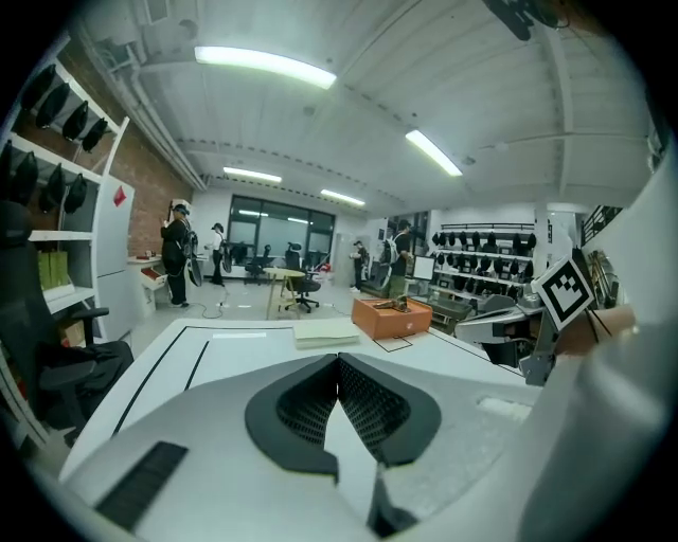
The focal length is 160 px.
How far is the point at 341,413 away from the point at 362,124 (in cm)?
281.3

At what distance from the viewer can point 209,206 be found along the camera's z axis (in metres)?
3.680

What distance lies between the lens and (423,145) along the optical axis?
1.542m

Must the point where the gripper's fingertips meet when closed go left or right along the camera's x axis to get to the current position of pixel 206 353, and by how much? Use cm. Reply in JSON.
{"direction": "left", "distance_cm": 27.3}

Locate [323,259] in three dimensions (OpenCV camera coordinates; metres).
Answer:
(-0.511, -0.435, 5.630)

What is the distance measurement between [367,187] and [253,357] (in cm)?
436.5

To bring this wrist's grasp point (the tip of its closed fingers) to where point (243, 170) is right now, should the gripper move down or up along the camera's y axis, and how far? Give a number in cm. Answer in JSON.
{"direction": "up", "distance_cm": 216.9}

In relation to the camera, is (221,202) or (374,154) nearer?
(374,154)

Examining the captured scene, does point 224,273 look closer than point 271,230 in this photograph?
Yes

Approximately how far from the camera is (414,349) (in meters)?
0.377

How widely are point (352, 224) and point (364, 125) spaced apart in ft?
12.945

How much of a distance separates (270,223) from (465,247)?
17.003ft

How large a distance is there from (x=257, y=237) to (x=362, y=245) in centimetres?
335.6

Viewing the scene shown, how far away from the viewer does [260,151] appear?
8.343ft

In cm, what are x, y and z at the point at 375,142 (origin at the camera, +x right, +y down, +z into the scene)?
(60.3, -208.9, 211.5)

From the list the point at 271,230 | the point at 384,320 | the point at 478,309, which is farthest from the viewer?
the point at 271,230

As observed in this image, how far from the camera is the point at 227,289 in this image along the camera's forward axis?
3.206m

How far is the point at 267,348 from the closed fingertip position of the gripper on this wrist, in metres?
0.288

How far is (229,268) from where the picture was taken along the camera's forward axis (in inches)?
142.92

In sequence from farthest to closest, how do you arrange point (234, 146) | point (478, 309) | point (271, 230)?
point (271, 230) > point (234, 146) > point (478, 309)

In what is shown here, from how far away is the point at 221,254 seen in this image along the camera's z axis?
3.451m

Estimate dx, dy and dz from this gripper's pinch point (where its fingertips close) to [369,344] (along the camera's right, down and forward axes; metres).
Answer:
(0.074, 0.138, 0.284)

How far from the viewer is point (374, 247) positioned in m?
5.956

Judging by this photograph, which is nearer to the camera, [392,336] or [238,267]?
[392,336]

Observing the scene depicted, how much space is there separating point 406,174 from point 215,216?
5.077 metres

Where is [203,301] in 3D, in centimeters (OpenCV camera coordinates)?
(-234.7, 51.1, 229.5)

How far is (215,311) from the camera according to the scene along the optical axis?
80.70 inches
